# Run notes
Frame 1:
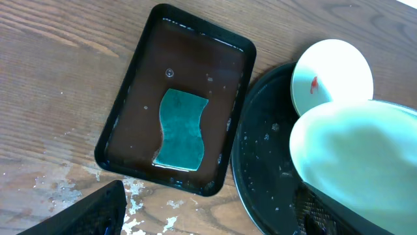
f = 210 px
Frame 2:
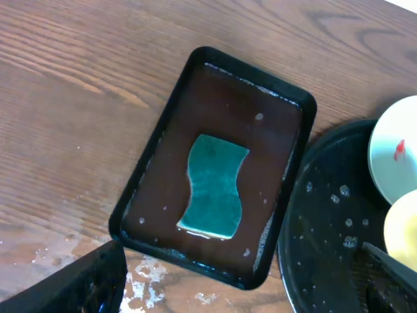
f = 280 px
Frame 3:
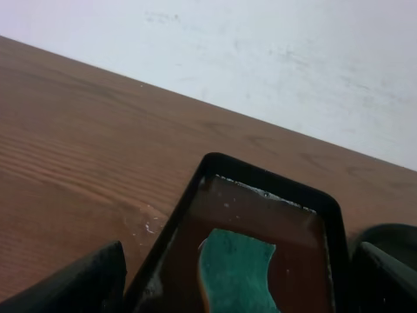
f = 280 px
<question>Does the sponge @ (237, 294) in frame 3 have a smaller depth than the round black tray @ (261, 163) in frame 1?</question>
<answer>yes</answer>
